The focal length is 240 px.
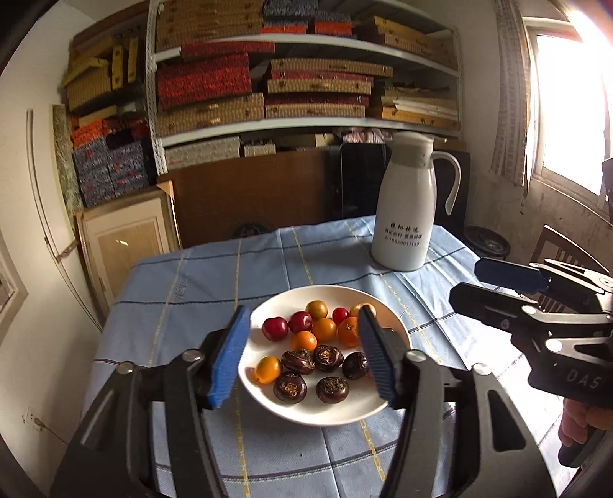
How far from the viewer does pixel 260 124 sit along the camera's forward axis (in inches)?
39.56

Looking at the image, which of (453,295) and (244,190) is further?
(244,190)

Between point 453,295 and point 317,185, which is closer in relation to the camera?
point 453,295

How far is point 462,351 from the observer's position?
0.997 feet

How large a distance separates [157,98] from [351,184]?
1088 millimetres

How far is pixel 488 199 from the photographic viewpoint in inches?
47.06

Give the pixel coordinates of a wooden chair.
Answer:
[563,249]

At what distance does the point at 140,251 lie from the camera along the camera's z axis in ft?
3.307

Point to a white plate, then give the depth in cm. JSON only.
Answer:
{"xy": [314, 419], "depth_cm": 22.3}

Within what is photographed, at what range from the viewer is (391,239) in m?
0.481

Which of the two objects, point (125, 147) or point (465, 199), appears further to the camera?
point (465, 199)

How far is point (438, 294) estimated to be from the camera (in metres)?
0.432

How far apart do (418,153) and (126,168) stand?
1.340 meters

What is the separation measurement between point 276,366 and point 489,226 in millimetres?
1672

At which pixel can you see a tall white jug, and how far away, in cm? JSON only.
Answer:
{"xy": [405, 214], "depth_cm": 44.4}

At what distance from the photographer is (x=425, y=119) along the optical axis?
43.33 inches

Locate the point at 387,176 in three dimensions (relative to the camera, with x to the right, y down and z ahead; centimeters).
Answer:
(17.6, -15.8, 45.4)

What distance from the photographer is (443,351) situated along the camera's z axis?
0.312m

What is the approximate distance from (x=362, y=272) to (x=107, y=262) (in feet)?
4.199

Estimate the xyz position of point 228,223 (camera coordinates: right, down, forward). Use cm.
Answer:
(-38.0, -14.9, 116.4)
